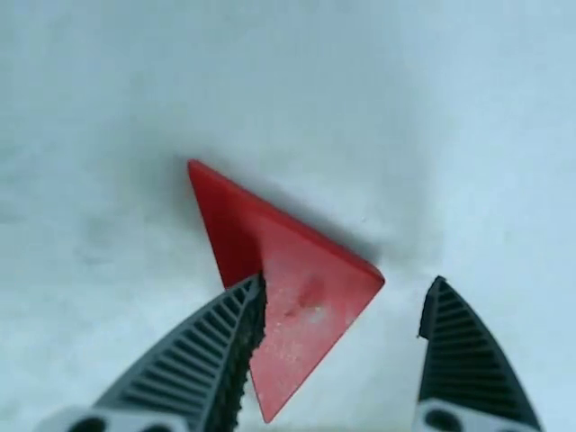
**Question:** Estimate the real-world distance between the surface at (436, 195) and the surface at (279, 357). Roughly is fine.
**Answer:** about 7 cm

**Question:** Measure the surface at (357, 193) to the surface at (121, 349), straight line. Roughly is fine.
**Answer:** about 9 cm

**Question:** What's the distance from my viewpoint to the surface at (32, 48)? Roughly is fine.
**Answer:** about 10 cm

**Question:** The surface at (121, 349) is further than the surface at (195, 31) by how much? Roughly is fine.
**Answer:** about 3 cm

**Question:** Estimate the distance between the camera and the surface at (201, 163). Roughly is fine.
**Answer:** about 11 cm

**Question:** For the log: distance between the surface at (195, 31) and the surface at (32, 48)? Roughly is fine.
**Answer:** about 4 cm

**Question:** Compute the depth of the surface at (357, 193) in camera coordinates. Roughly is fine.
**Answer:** about 12 cm

